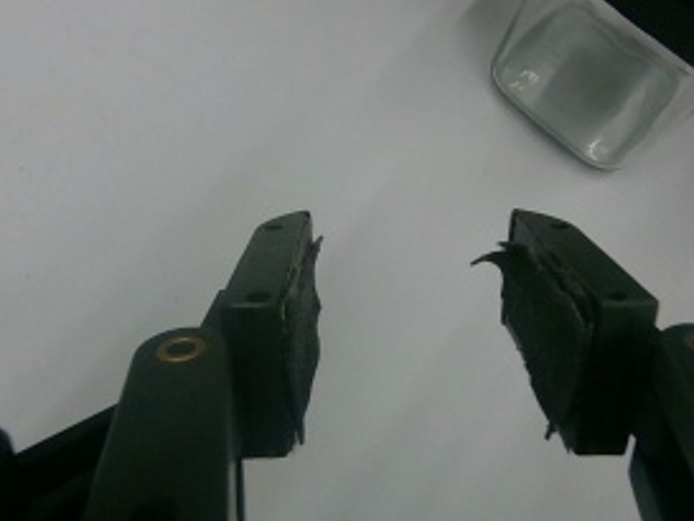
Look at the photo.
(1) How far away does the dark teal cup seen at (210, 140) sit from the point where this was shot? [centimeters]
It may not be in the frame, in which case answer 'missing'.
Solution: missing
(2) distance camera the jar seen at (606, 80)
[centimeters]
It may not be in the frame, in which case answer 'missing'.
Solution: 19 cm
